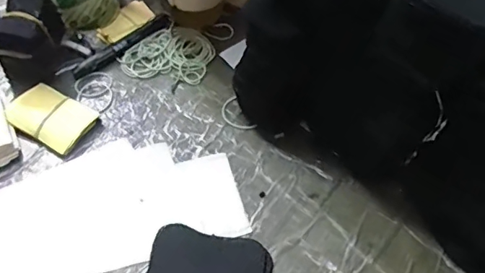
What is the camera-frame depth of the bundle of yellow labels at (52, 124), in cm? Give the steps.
Edges: (14, 98), (80, 139)
Real size parallel to the image plane: about 8.8 cm
Size in pixels = sqrt((80 - 14)^2 + (139 - 98)^2) = 78 px
Focal length: about 480 px
Depth = focal length * real size / size in pixels = 480 * 8.8 / 78 = 54.2 cm
